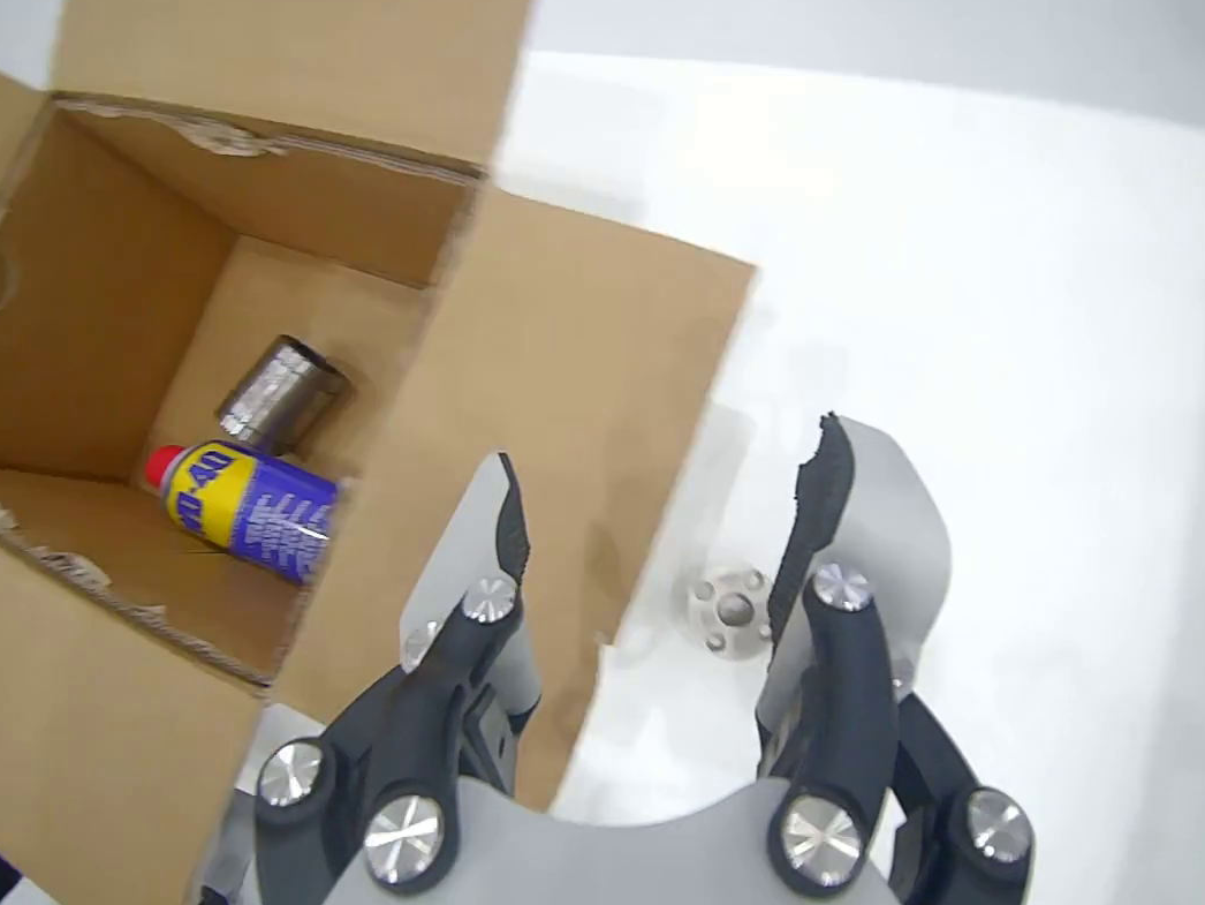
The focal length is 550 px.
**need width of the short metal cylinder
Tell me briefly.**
Close to 2.1 inches.

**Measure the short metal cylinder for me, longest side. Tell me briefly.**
Best guess, 3.1 inches.

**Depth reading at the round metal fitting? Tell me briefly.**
13.1 inches.

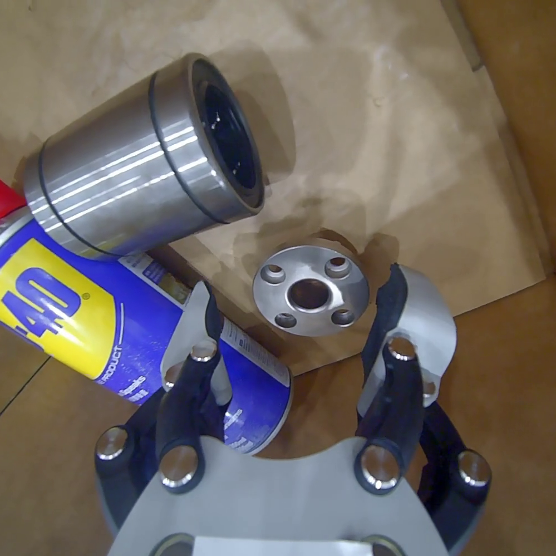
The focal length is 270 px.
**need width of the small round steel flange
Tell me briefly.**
Close to 2.1 inches.

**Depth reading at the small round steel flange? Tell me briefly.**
5.4 inches.

